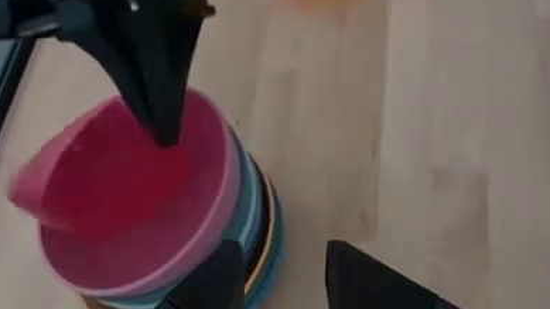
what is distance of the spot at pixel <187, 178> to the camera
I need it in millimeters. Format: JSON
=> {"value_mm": 308}
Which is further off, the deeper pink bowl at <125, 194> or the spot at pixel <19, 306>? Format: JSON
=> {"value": "spot at pixel <19, 306>"}
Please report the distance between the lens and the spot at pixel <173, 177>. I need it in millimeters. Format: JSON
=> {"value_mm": 310}
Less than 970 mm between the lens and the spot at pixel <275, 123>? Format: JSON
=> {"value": true}
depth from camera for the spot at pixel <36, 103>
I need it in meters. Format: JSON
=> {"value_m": 0.573}
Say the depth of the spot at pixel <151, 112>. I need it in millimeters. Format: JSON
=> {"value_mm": 249}
